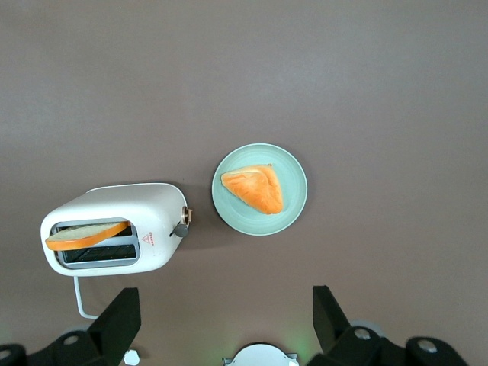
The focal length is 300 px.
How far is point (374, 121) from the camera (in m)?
0.607
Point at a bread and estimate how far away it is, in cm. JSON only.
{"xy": [255, 183], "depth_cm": 59.0}
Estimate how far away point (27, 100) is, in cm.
60.5
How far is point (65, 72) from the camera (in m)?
0.593
